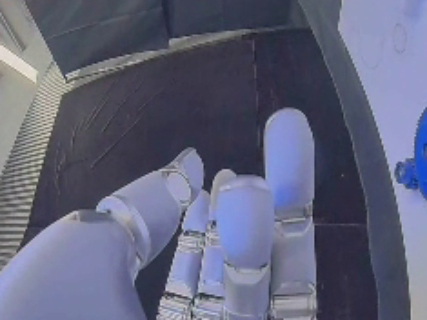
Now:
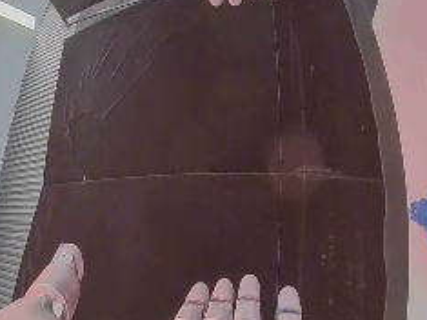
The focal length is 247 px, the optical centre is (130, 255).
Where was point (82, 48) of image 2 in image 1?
[78, 102]
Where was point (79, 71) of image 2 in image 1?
[72, 124]
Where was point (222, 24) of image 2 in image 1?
[208, 86]
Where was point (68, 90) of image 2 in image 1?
[60, 140]
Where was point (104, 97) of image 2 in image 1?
[93, 149]
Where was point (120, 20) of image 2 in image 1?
[115, 80]
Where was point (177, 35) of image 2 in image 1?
[165, 95]
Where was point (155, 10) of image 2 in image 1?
[147, 72]
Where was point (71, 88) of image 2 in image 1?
[64, 139]
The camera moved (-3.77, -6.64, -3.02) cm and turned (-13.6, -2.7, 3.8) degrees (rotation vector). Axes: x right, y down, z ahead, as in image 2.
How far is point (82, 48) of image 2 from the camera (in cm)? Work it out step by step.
Same point in image 1: (78, 102)
Lens distortion: too large to triangulate
Depth by eye ≈ 108.8 cm
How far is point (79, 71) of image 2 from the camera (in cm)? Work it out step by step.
Same point in image 1: (72, 124)
Lens distortion: too large to triangulate
Depth by eye ≈ 107.7 cm
